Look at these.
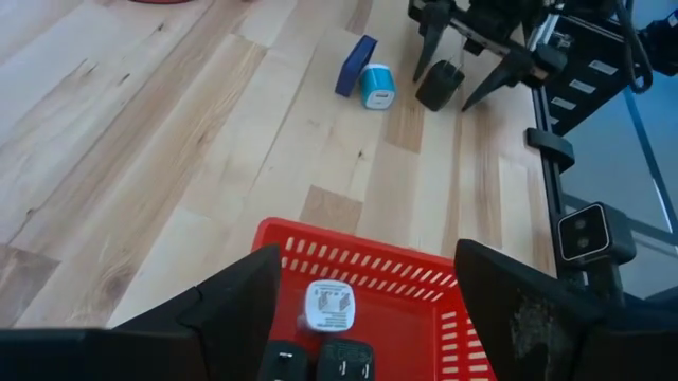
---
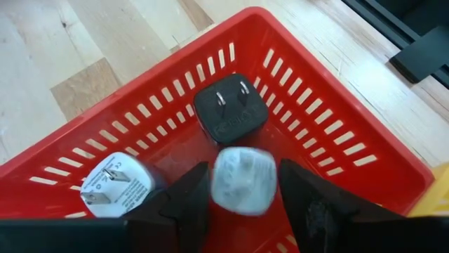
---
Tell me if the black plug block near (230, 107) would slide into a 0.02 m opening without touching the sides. no
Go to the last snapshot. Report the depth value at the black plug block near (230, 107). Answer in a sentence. I'd estimate 0.116 m.
